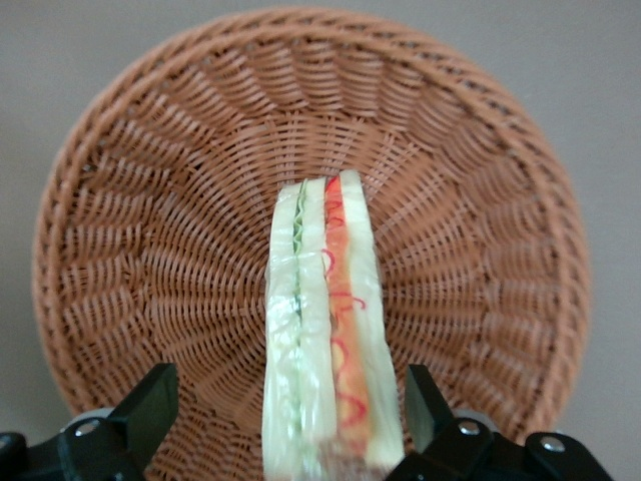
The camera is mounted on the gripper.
**Question:** Give the depth of the point at column 314, row 134 relative to the camera.
**Answer:** It's about 22.8 centimetres away.

**Question:** What's the z-distance of the point at column 566, row 247 from the camera?
**Answer:** 18.4 centimetres, roughly.

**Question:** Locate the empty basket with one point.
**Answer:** I don't see the empty basket anywhere in the frame.

**Question:** Locate the basket and estimate the distance from the camera (centimetres).
**Answer:** column 151, row 231, 24.5 centimetres

